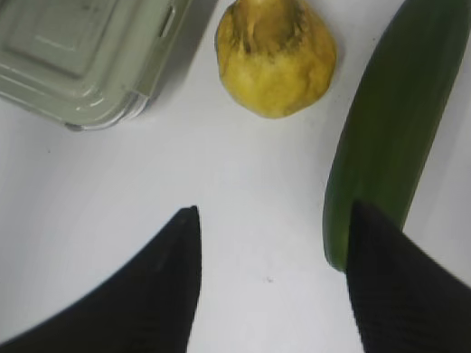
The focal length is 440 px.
Query: Does reaching the lunch box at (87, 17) mean moving the hand left or right?
Result: Left
Query: Left or right of the claw is the cucumber?
Result: Right
Query: To aim at the yellow pear, where should the TCP go, across and up or down?
Result: Right: 4 millimetres and up: 17 millimetres
